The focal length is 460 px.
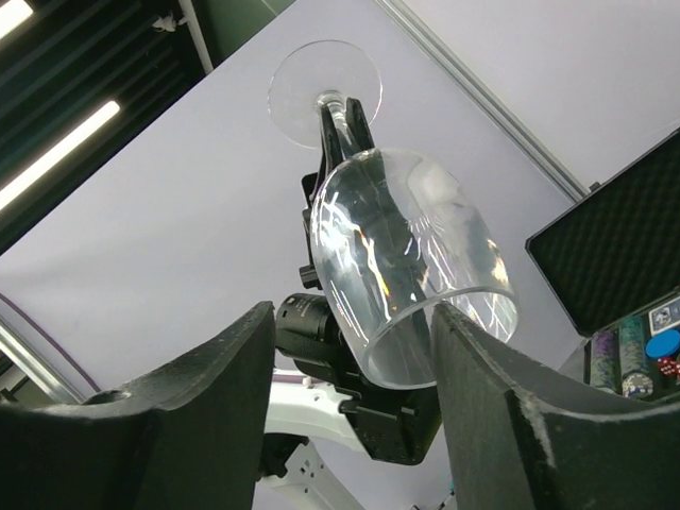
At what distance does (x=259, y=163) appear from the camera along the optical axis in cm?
94.4

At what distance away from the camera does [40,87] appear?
214.6 centimetres

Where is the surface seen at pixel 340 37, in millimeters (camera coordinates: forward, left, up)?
(982, -2, 465)

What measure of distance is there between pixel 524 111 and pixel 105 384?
39.29 inches

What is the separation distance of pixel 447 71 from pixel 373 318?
96.7cm

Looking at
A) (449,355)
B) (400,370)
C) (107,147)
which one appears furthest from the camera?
(107,147)

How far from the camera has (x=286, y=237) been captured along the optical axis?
93.7cm

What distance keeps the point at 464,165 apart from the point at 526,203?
16.1cm

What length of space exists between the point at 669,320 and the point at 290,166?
0.711 metres

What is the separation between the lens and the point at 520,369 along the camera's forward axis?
8.7 centimetres

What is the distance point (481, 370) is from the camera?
8.7 centimetres

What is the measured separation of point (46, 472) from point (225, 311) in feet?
2.937

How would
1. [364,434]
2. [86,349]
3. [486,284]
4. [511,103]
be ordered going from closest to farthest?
[486,284] → [364,434] → [86,349] → [511,103]

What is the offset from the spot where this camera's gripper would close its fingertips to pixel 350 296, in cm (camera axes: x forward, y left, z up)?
(1.1, 0.1, 0.3)

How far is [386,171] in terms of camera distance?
173mm

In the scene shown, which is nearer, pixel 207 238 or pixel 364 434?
pixel 364 434

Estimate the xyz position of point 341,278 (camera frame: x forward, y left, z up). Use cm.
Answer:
(16.5, -0.1, -0.9)

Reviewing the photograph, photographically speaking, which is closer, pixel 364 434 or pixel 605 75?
pixel 364 434

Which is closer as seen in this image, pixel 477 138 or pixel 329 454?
pixel 329 454

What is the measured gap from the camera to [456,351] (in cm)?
10.9

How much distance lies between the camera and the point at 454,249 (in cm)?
14.8

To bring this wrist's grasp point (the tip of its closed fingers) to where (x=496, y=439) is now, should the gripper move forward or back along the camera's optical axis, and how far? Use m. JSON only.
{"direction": "back", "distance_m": 0.071}

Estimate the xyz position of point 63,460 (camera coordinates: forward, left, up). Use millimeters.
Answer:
(48, 29, -21)

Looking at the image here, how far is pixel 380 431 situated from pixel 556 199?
2.722ft

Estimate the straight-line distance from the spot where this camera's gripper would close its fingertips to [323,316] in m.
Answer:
0.202

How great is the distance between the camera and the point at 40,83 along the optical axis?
2125mm

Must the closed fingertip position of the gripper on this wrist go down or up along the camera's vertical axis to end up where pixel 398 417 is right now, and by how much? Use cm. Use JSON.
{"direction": "down", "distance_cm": 10.1}
